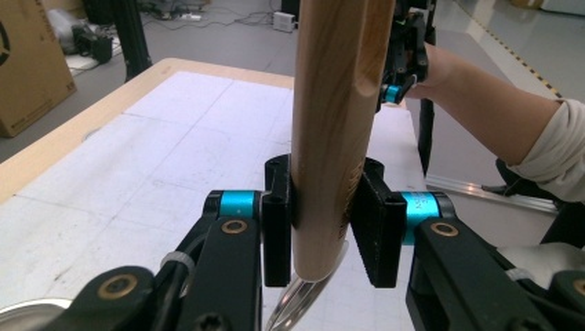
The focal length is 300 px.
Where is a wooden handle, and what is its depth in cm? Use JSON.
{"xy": [344, 31], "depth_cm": 6.2}
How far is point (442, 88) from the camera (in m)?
0.372
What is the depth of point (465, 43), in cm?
297.0
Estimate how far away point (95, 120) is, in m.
0.508
